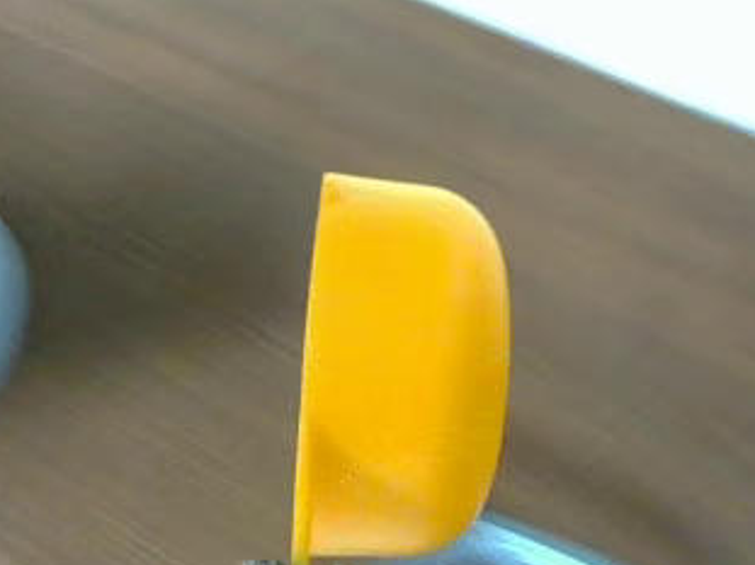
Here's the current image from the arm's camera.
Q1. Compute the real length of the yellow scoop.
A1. 0.052 m

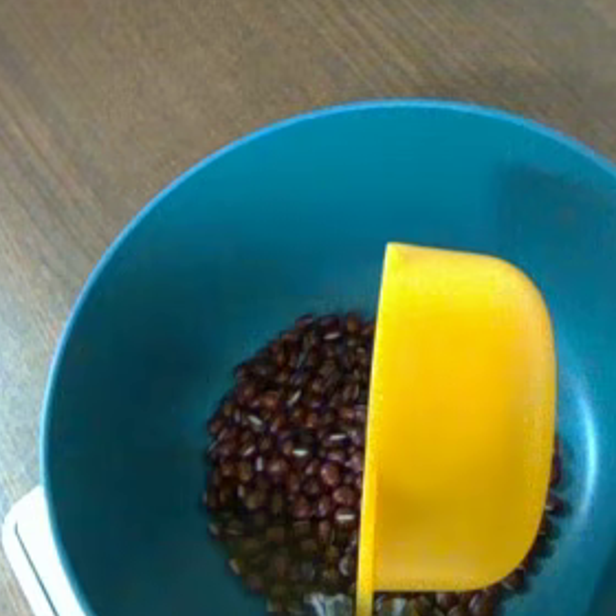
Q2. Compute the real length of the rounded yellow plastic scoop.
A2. 0.052 m

